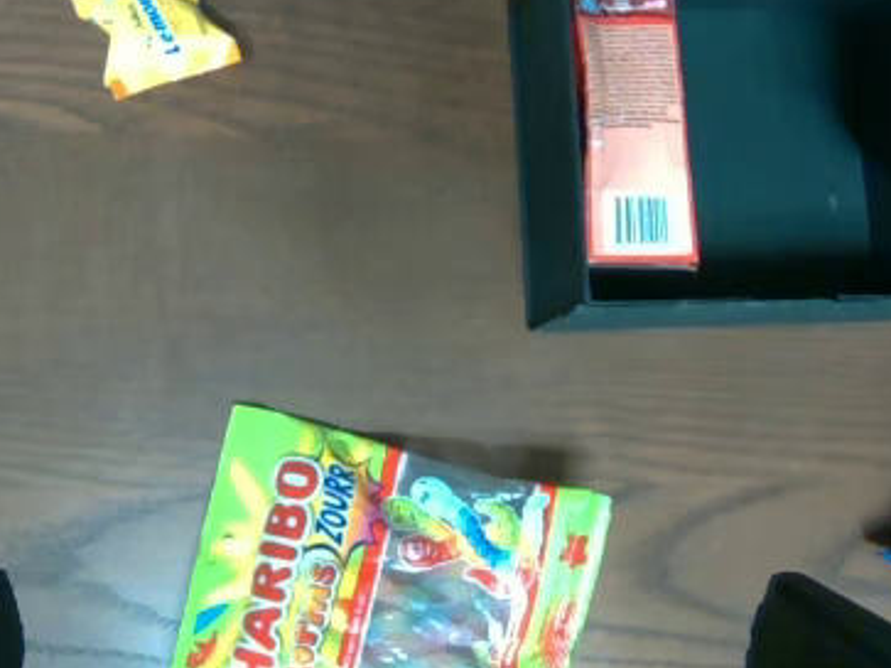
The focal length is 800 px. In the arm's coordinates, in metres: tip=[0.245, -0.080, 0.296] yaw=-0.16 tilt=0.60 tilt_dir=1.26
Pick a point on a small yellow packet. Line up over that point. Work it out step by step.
Small yellow packet: at (153, 23)
Where the gripper would land: (313, 485)
Error right in the picture ≈ -0.084 m
Error up in the picture ≈ 0.217 m
Picture right, in the arm's axes = (cos(yaw), sin(yaw)) = (cos(-0.16), sin(-0.16)) = (0.987, -0.159)
Picture up, in the arm's axes = (-sin(yaw), cos(yaw)) = (0.159, 0.987)
Move = error right · picture right + error up · picture up = -0.084 · (0.987, -0.159) + 0.217 · (0.159, 0.987) = (-0.048, 0.228) m
Target = tip + move = (0.245, -0.080) + (-0.048, 0.228) = (0.197, 0.148) m
Distance to move = √((-0.048)² + 0.228²) = 0.233 m
Lined up already (within 0.02 m)? 0.233 ≥ 0.02, so no
